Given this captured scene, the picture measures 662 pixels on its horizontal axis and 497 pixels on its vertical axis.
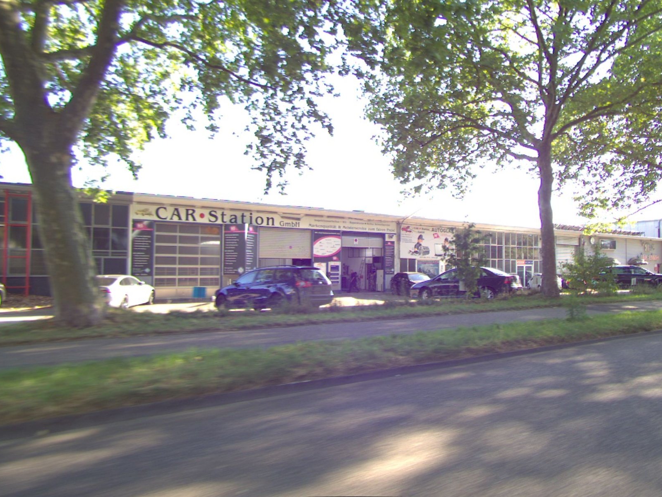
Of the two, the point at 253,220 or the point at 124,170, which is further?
the point at 253,220

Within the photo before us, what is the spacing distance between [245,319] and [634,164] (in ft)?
92.2

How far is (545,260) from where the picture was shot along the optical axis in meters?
14.6

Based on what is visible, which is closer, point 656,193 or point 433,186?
point 433,186

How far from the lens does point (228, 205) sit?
79.1 feet

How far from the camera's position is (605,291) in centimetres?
1701

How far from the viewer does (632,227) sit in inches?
1797

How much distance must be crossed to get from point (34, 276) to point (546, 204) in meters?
22.6

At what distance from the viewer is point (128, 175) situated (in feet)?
49.1

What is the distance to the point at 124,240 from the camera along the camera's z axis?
21636mm

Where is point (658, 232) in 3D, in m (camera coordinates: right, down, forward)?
(39.36, -1.86, 46.55)

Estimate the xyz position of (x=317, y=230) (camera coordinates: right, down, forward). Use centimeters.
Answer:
(-88, -111, 2665)

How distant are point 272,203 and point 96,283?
16.4 metres

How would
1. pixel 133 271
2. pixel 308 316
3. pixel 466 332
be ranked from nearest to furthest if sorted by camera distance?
pixel 466 332 < pixel 308 316 < pixel 133 271

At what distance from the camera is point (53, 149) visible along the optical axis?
7841mm

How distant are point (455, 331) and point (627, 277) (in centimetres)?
1696

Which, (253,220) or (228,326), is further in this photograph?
(253,220)

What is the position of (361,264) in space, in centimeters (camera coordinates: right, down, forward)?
(253, 131, 3343)

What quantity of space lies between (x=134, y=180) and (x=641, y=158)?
88.3 ft

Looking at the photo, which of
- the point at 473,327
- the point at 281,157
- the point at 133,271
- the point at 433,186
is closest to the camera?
the point at 473,327

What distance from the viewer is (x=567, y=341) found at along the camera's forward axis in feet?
25.1

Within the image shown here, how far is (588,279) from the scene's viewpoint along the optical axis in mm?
16757

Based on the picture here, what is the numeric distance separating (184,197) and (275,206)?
5.19m
